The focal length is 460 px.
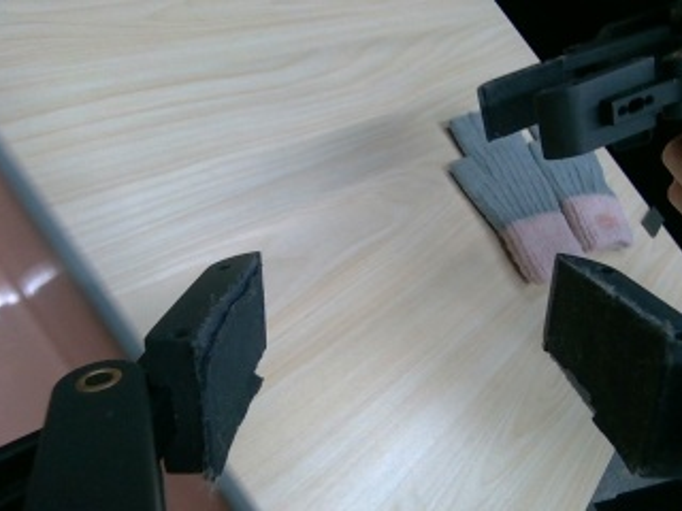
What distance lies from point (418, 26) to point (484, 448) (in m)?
0.367

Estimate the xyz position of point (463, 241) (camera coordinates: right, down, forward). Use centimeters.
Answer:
(9.2, -1.0, 34.2)

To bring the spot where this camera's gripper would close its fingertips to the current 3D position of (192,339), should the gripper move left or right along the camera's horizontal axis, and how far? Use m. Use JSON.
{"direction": "left", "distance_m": 0.038}

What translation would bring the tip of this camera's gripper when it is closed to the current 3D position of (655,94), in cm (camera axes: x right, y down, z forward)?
(9.0, -6.2, 3.6)

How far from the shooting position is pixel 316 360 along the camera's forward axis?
25.4cm

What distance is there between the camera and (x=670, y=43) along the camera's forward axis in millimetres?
188

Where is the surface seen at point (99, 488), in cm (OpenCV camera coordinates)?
(-2.5, 2.4, 4.9)

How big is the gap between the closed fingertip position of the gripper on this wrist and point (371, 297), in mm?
175

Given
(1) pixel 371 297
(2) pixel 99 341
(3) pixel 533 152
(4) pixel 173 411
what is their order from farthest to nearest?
(3) pixel 533 152
(1) pixel 371 297
(2) pixel 99 341
(4) pixel 173 411

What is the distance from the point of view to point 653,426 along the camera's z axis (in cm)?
6.8

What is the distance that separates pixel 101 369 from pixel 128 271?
0.175m

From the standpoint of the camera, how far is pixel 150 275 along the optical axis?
23.4 cm

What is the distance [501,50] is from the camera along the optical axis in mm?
482

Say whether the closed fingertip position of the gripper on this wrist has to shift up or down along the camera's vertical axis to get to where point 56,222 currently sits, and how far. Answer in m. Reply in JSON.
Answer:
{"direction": "up", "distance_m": 0.023}

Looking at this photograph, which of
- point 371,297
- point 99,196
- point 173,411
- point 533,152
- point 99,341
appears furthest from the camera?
point 533,152

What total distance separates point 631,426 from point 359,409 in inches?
7.60

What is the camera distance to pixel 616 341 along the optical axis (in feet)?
0.250

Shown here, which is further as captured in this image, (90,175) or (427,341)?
(427,341)

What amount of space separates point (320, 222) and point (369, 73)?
0.153m

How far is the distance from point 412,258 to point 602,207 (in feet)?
0.735

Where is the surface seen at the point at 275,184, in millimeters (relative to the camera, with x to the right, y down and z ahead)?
(-40, -44, 289)

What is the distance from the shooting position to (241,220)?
26.8 cm

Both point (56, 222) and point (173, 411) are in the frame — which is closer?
point (173, 411)

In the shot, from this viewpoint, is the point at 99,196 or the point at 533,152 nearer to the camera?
the point at 99,196

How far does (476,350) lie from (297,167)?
170 mm

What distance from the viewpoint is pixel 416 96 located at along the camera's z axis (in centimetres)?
38.6

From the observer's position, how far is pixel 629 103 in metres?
0.152
